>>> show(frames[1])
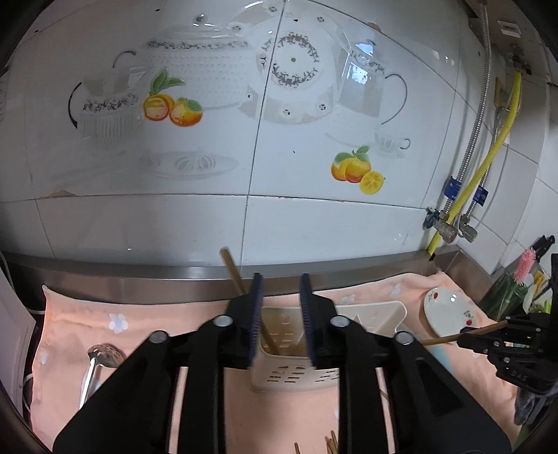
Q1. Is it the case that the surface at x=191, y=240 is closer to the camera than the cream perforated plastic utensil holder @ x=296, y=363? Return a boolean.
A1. False

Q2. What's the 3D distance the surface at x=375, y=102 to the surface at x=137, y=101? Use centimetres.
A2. Approximately 27.8 centimeters

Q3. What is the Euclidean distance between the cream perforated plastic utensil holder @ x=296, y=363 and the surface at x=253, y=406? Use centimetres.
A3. Approximately 13.1 centimeters

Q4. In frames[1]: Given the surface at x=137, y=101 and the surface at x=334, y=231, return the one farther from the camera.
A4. The surface at x=334, y=231

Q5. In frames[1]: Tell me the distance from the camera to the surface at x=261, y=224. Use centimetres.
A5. Approximately 27.9 centimeters

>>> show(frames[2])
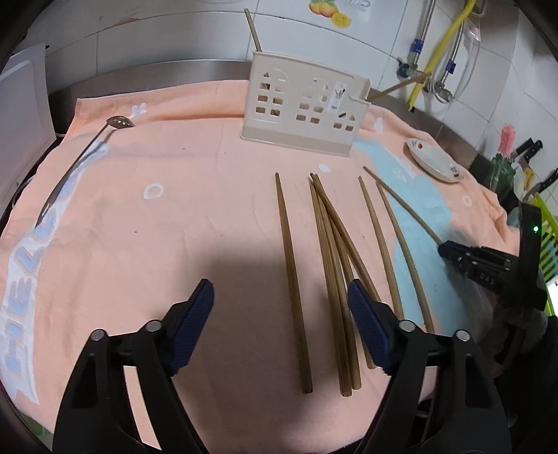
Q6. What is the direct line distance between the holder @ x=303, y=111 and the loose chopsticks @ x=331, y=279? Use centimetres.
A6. Approximately 24.1 centimeters

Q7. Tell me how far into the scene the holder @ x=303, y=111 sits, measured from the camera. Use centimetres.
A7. Approximately 28.7 centimeters

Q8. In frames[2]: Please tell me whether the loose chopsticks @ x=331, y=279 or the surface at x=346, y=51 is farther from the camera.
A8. The surface at x=346, y=51

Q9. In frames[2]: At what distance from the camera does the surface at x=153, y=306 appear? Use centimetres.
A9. Approximately 13.3 centimeters

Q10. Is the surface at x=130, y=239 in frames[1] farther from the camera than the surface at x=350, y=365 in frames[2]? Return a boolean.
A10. True

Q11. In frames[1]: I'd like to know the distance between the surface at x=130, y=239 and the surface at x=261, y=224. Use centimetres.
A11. Approximately 18.0 centimeters

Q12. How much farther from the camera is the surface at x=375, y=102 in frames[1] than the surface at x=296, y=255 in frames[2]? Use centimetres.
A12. 2.9 centimeters

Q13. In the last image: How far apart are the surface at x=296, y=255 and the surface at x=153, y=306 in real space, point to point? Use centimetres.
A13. Approximately 13.1 centimeters

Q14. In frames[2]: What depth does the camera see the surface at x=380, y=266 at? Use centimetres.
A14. Approximately 20.5 centimeters

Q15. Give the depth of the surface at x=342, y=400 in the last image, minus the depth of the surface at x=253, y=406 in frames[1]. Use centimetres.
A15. -10.3 centimeters

